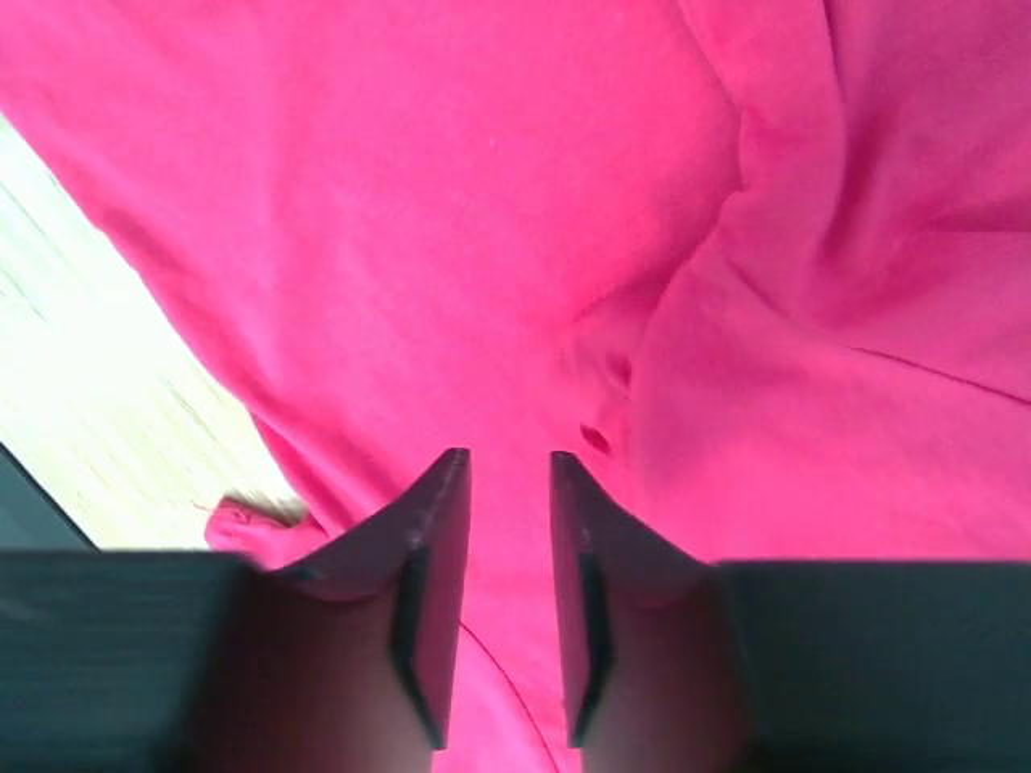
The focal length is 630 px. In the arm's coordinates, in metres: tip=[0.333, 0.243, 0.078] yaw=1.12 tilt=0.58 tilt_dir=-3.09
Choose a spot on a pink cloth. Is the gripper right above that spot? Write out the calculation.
Pink cloth: at (703, 245)
Spot straight below the gripper: (566, 374)
Offset right in the image ≈ 0.039 m
Offset up in the image ≈ 0.044 m
Image right, in the arm's axes = (cos(yaw), sin(yaw)) = (cos(1.12), sin(1.12)) = (0.436, 0.900)
Image up, in the arm's axes = (-sin(yaw), cos(yaw)) = (-0.900, 0.436)
Move = offset right · image right + offset up · image up = 0.039 · (0.436, 0.900) + 0.044 · (-0.900, 0.436) = (-0.023, 0.054) m
Goal = tip + move = (0.333, 0.243) + (-0.023, 0.054) = (0.310, 0.297) m
Length of the move = √((-0.023)² + 0.054²) = 0.059 m
Lined up (within 0.02 m)? 0.059 ≥ 0.02, so no
